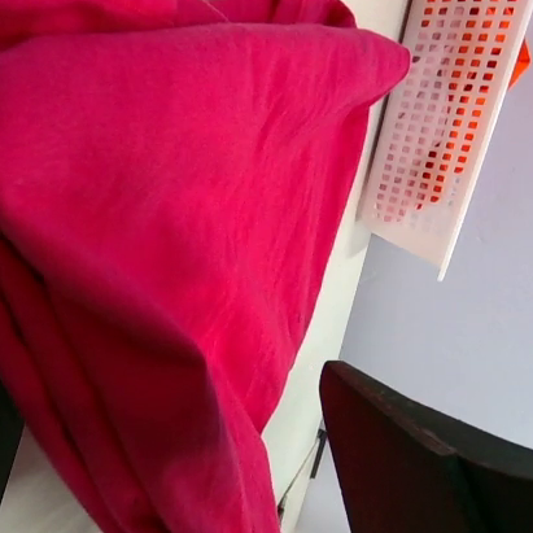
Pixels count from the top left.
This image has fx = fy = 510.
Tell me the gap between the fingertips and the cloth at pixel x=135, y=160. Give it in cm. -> approximately 6.0 centimeters
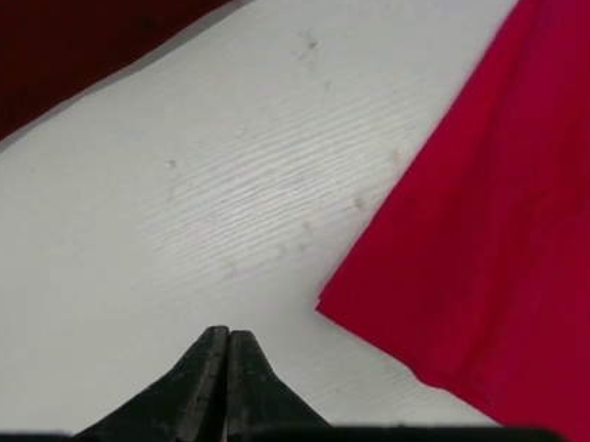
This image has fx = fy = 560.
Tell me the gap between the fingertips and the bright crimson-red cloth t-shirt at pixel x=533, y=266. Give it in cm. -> approximately 19.8 centimeters
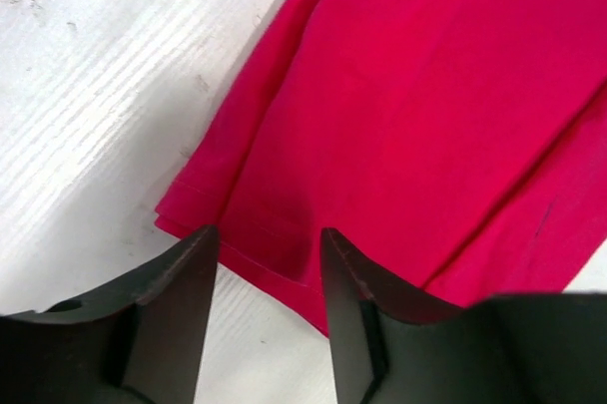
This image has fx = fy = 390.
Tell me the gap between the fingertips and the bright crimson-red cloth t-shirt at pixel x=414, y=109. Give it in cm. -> approximately 9.2 centimeters
